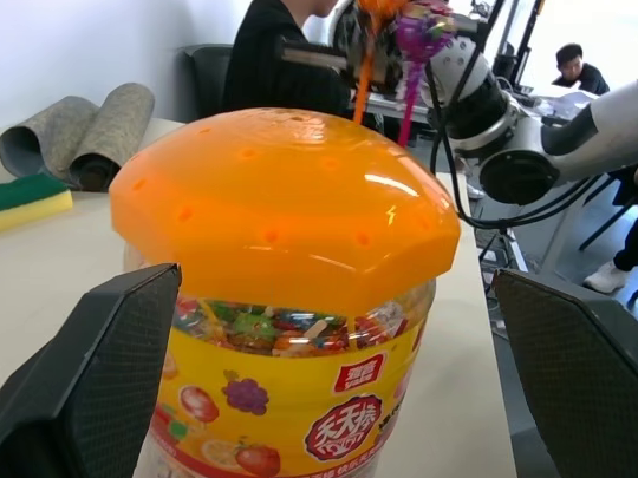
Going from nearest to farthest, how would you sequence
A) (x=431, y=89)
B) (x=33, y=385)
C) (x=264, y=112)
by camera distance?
(x=33, y=385)
(x=264, y=112)
(x=431, y=89)

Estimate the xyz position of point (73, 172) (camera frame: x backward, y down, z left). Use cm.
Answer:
(-60.5, -8.7, 32.2)

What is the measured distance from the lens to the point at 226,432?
0.527 ft

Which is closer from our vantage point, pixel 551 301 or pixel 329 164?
pixel 551 301

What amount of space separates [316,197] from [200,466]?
0.115 m

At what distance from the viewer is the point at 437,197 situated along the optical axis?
0.164 metres

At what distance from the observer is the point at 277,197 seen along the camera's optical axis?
137 millimetres

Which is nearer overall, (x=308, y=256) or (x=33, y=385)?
(x=33, y=385)

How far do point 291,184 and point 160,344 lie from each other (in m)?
0.068

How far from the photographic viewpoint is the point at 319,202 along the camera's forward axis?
0.138m

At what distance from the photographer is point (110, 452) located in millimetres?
65

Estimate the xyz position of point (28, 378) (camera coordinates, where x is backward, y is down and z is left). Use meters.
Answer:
(-0.059, 0.018, 0.038)

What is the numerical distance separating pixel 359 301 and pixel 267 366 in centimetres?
3.6

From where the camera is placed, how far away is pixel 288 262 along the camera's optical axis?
12.9 cm

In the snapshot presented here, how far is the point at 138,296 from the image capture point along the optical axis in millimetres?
78

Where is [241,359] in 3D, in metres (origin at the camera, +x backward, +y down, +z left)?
(-0.143, 0.037, 0.024)

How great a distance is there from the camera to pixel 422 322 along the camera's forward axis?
0.173 m

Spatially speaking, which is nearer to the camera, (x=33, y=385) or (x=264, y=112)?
(x=33, y=385)

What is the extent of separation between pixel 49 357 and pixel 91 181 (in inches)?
24.19

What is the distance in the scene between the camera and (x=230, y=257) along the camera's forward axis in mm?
130

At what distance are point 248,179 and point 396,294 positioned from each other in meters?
0.057

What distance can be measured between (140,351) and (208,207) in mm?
65

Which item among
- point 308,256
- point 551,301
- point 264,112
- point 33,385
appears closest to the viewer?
point 33,385
